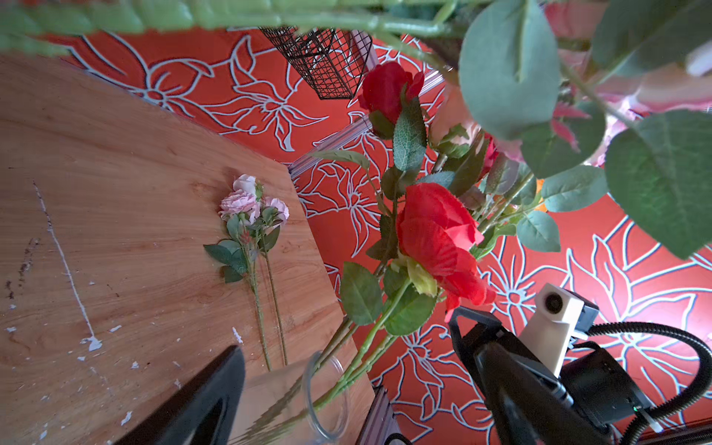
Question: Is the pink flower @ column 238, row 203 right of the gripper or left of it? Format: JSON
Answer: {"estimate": "left"}

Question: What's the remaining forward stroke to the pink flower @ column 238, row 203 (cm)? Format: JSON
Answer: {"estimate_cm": 37.0}

